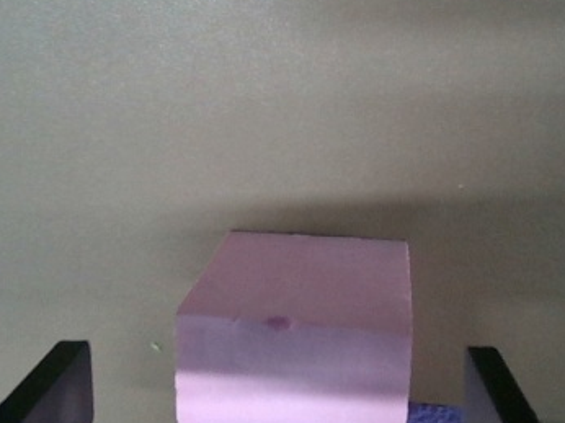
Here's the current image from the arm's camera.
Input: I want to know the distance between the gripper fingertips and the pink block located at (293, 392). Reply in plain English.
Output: The pink block located at (293, 392) sits 0.6 cm from the gripper's fingertips.
